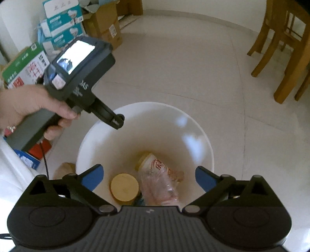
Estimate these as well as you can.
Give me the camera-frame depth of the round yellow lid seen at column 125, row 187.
That's 0.348 metres.
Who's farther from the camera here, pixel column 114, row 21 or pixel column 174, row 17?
Pixel column 174, row 17 is further.
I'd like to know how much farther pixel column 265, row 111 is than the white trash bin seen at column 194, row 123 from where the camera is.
Roughly 0.348 metres farther from the camera.
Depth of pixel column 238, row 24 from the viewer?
1.232 metres from the camera.
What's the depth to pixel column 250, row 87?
That's 0.717 metres.
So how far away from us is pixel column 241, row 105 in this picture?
Depth: 0.637 metres.
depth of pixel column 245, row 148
0.515 metres from the camera.
